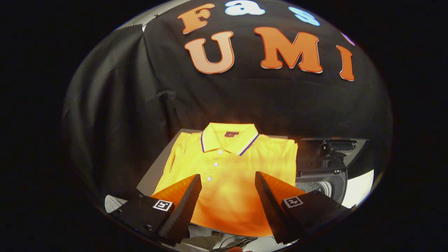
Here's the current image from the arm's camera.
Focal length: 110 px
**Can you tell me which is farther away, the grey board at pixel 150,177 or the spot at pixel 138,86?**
Farther: the spot at pixel 138,86

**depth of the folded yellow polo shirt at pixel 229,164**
Close to 301 mm.

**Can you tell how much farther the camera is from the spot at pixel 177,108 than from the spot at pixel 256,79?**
Close to 302 mm.

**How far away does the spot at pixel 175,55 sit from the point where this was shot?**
Maybe 605 mm.

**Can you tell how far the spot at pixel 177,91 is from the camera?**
Depth: 826 mm.

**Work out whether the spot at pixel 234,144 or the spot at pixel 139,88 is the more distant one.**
the spot at pixel 139,88

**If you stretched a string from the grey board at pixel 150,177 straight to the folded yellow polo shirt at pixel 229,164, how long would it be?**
~306 mm

